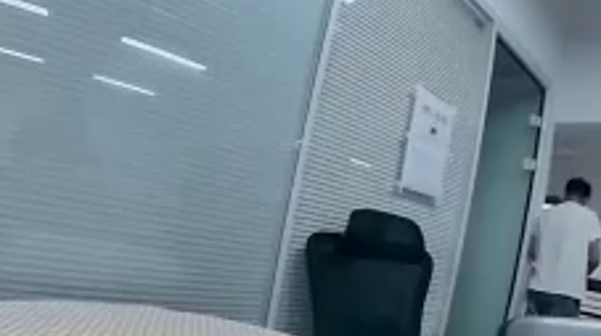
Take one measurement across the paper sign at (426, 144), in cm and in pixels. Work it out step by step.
Real size: about 47.1 cm
Edge pixels: (419, 194), (435, 95)
Apparent size = sqrt((435 - 419)^2 + (194 - 95)^2) = 100 px
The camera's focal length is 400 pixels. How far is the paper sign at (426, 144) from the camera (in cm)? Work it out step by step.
Depth = focal length * real size / apparent size = 400 * 47.1 / 100 = 188.4 cm
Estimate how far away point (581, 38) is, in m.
2.647
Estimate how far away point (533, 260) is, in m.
2.764
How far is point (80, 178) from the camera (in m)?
0.906
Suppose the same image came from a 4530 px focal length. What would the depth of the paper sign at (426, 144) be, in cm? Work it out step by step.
Depth = focal length * real size / apparent size = 4530 * 47.1 / 100 = 2133.6 cm
